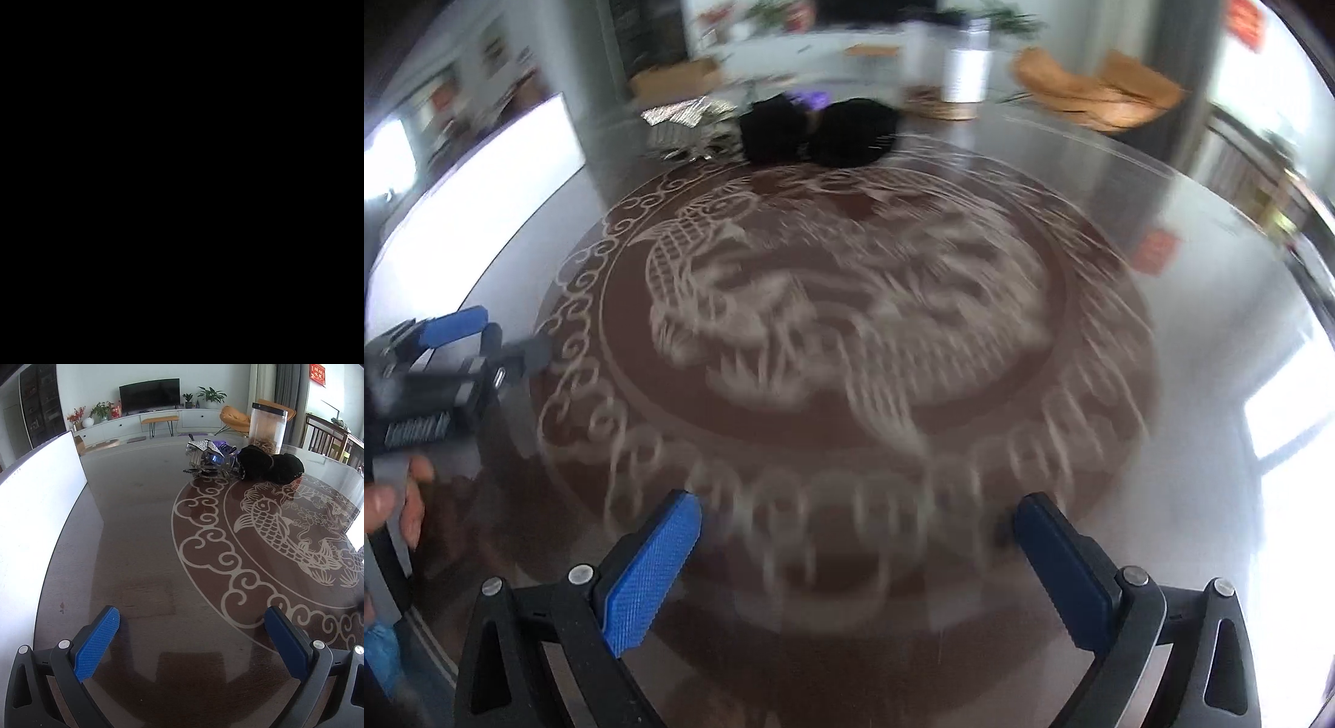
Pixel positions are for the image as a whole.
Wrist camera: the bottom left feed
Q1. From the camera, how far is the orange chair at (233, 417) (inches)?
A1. Approximately 61.2in

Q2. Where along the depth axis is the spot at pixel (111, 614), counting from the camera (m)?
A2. Approximately 0.098m

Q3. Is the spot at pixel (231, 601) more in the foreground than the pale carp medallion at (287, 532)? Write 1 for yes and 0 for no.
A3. 1

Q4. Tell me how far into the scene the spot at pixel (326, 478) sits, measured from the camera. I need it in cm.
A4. Approximately 27.0cm

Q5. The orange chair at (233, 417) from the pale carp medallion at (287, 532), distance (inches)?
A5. Approximately 83.5in

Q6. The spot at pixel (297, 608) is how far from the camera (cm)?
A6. Approximately 10.7cm

